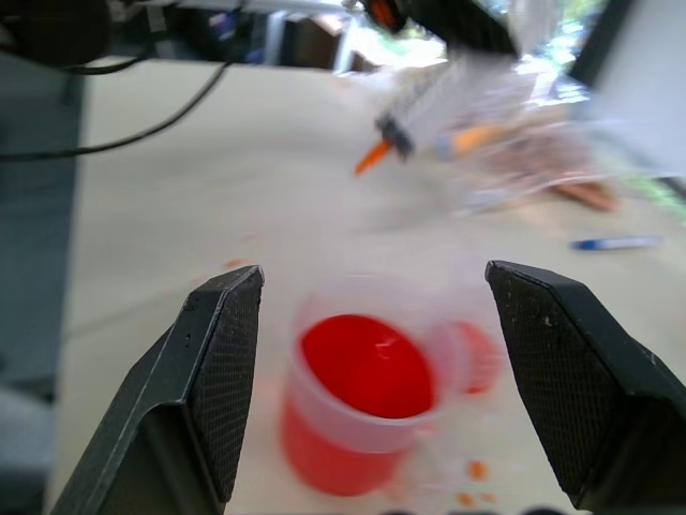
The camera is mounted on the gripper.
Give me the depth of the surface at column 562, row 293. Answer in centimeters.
7.4 cm
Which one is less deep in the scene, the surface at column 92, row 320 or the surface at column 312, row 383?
the surface at column 312, row 383
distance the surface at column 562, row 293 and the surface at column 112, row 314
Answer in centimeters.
30.9 cm
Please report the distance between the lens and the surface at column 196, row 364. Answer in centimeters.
6.2 cm
